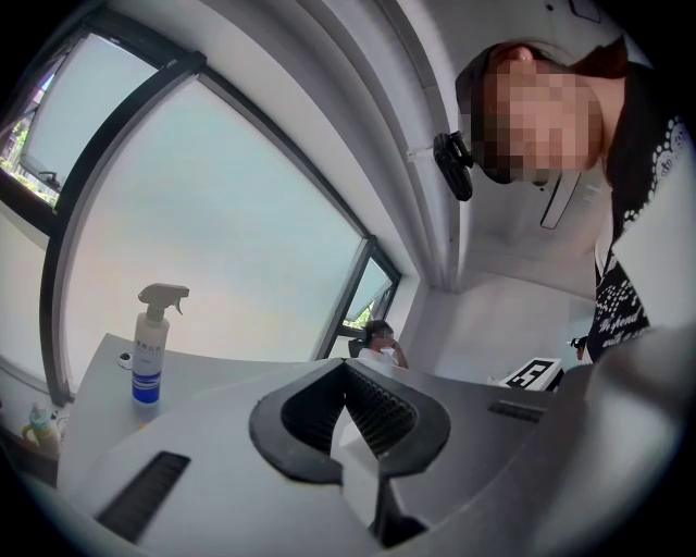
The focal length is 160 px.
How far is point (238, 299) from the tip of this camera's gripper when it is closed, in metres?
0.873

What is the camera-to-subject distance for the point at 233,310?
0.757 metres

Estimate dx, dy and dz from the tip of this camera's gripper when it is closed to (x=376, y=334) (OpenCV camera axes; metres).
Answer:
(0.267, 0.432, 1.256)

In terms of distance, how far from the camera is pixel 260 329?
0.897 m

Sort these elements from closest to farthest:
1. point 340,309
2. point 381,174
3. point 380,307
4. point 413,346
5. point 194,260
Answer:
point 194,260, point 381,174, point 340,309, point 380,307, point 413,346

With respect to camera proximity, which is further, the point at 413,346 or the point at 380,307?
the point at 413,346

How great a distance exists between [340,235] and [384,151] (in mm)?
660

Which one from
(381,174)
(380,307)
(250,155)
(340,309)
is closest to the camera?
(250,155)

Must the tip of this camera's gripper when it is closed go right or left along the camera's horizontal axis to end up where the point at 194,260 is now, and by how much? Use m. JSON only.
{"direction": "left", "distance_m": 0.677}

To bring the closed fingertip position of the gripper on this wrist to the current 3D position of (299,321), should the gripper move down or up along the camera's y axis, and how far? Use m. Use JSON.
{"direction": "down", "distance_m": 0.250}

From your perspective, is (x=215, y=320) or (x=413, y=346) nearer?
(x=215, y=320)

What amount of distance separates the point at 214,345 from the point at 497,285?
11.185 feet

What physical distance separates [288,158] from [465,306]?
2.892 meters

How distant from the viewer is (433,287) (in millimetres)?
2590

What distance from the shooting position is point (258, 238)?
0.790m

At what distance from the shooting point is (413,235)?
149.2cm

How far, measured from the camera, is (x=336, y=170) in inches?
32.75

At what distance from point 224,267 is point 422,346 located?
8.942 feet

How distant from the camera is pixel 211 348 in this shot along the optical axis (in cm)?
68.5

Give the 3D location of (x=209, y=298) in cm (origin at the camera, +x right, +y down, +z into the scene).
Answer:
(-65.1, 9.6, 65.5)

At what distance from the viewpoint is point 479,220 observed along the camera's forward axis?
2249 millimetres

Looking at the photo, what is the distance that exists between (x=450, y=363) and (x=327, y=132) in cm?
296.6

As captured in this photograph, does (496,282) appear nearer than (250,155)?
No

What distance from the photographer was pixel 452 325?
2.246m

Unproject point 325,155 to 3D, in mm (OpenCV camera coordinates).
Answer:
(-102, -654, 744)

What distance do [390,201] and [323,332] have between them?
111.6cm

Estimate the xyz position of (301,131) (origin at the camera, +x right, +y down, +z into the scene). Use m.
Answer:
(-0.211, -0.722, 0.628)
